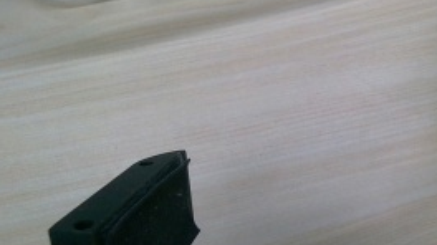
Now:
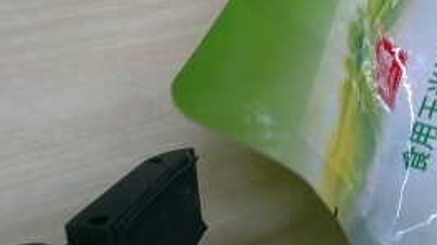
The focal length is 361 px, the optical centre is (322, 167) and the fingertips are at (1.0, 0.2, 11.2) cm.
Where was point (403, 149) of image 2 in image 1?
out of view
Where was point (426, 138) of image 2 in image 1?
out of view
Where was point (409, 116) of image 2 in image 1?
out of view
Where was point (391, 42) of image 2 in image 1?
out of view
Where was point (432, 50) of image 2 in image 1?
out of view
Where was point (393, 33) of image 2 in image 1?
out of view
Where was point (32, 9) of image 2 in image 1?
[357, 20]
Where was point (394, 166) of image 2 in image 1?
out of view
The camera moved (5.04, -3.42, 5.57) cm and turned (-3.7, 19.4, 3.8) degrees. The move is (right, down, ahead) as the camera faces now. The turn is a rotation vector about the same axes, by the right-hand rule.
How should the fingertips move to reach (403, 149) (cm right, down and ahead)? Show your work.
In image 1: out of view, so can't triangulate
Depth by eye ≈ 15.0 cm
Right of the camera = (x - centre x) × depth / focal length = (403 - 322) × 15.0 / 361 = 3.4 cm
Down from the camera = (y - centre y) × depth / focal length = (149 - 167) × 15.0 / 361 = -0.7 cm
Offset = (right, down, depth) - fingertips = (3.4, -0.7, 15.0) - (1.0, 0.2, 11.2) = (2.4, -0.9, 3.8) cm
Between the fingers? no
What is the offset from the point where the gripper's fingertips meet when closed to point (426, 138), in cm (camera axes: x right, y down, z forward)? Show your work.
In image 1: out of view, so can't triangulate
Depth by eye ≈ 15.1 cm
Right of the camera = (x - centre x) × depth / focal length = (426 - 322) × 15.1 / 361 = 4.4 cm
Down from the camera = (y - centre y) × depth / focal length = (138 - 167) × 15.1 / 361 = -1.2 cm
Offset = (right, down, depth) - fingertips = (4.4, -1.2, 15.1) - (1.0, 0.2, 11.2) = (3.4, -1.4, 3.9) cm
Between the fingers? no
